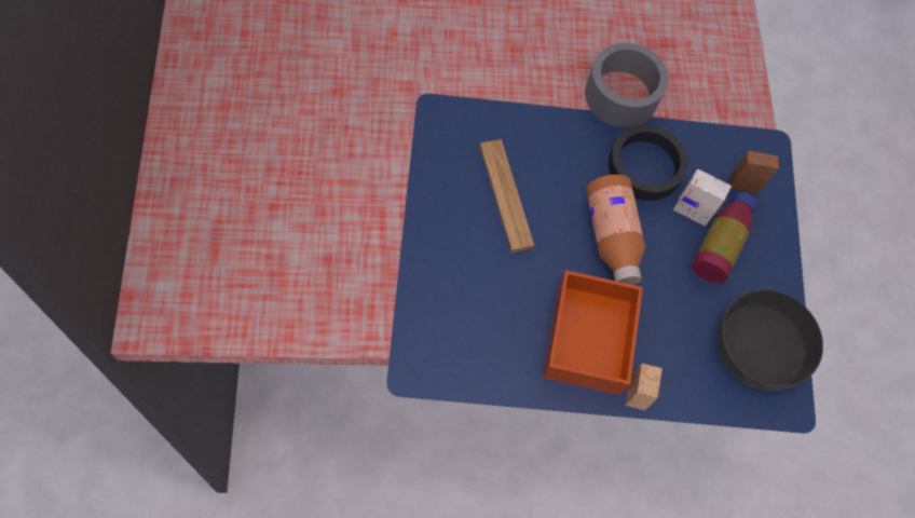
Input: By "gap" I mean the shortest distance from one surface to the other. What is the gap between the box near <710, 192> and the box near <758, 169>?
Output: Approx. 42 millimeters
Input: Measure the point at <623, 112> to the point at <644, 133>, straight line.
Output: Approx. 38 millimeters
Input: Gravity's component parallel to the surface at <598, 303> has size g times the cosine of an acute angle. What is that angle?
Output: Approx. 90°
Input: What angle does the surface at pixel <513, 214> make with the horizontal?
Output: Approx. 0°
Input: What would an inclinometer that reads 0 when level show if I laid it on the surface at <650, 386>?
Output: Approx. 0°
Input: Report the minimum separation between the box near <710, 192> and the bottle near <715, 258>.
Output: Approx. 5 millimeters
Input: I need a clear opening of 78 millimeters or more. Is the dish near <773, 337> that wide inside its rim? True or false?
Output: True
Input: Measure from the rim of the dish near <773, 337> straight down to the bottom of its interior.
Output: Approx. 34 millimeters
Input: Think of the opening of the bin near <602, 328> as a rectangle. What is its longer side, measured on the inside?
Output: Approx. 110 millimeters
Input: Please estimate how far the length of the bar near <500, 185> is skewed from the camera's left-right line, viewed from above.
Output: Approx. 76°
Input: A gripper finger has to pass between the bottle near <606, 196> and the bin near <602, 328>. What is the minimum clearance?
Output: Approx. 6 millimeters
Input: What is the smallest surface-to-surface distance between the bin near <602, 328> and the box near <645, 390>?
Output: Approx. 7 millimeters
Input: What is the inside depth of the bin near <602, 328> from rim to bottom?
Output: Approx. 40 millimeters
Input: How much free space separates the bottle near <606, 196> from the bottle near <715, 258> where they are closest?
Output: Approx. 60 millimeters
